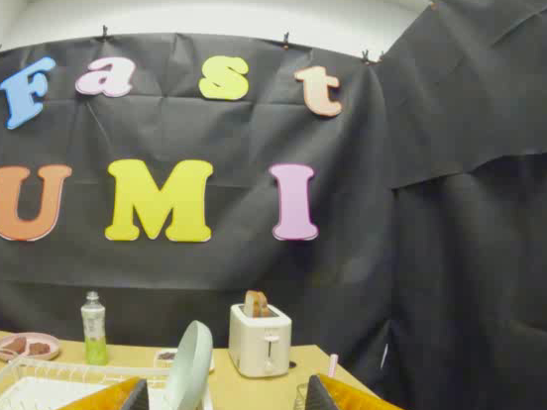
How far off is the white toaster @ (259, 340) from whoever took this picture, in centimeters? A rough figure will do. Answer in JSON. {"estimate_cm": 67}
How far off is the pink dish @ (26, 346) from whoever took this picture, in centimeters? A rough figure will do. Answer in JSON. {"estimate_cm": 60}
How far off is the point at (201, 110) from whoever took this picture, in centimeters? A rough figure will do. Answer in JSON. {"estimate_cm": 106}
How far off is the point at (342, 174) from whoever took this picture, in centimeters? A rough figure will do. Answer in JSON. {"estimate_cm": 117}
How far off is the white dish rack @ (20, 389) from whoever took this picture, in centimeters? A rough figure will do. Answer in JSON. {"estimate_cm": 37}
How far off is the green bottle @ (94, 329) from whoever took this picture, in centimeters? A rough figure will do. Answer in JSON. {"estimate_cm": 65}
